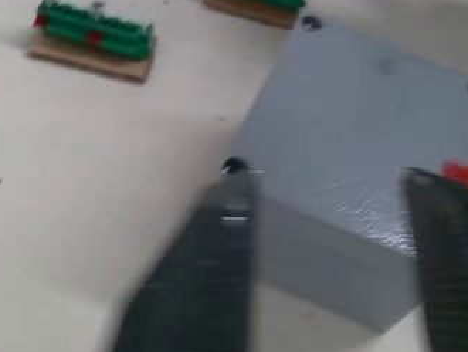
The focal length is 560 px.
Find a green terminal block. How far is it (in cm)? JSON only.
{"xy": [80, 26], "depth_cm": 23.0}
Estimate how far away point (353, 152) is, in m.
0.17
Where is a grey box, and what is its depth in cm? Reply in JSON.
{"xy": [351, 111], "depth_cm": 17.6}
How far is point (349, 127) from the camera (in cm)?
17.3
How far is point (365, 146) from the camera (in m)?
0.17
